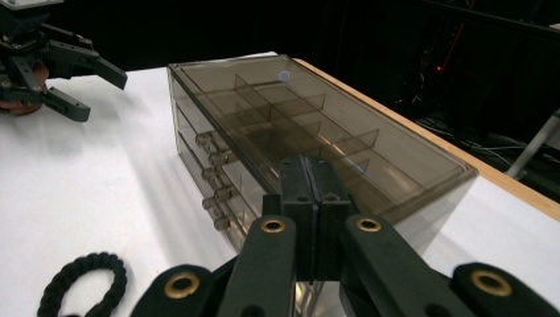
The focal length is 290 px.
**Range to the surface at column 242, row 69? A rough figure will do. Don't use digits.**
Twelve inches

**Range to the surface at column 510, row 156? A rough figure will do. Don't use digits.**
Sixty-eight inches

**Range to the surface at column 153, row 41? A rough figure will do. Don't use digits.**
Thirty-six inches

